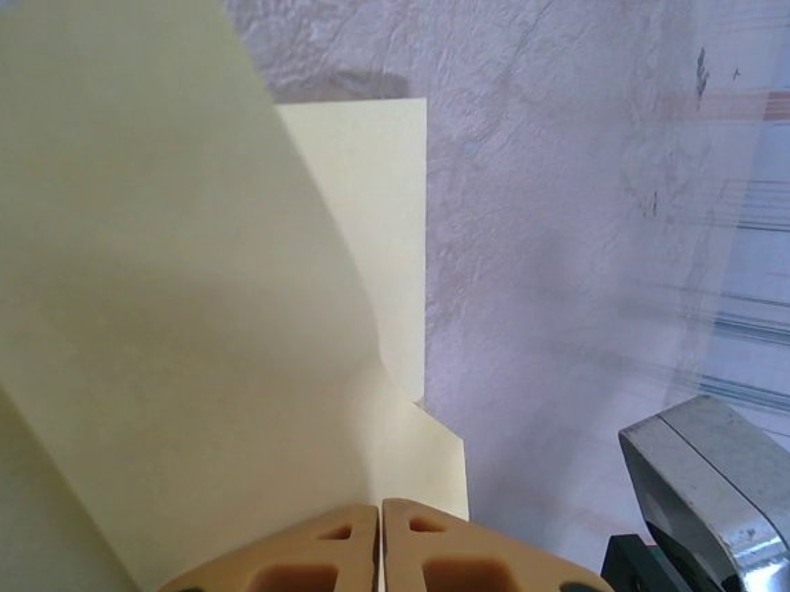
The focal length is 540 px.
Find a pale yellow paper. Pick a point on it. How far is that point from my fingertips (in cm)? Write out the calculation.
Where the fingertips would meet: at (376, 522), depth ≈ 9.4 cm
Pale yellow paper: at (149, 274), depth ≈ 5.7 cm
Forward = object depth − fingertip depth = 5.7 − 9.4 = -3.7 cm
Right of the fingertips ≈ -2.4 cm
Down from the fingertips ≈ -4.0 cm
Distance = √(forward² + right² + down²) = √((-3.7)² + (-2.4)² + (-4.0)²) = 6.0 cm
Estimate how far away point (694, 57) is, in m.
0.226
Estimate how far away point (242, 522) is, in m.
0.075
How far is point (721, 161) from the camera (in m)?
0.351
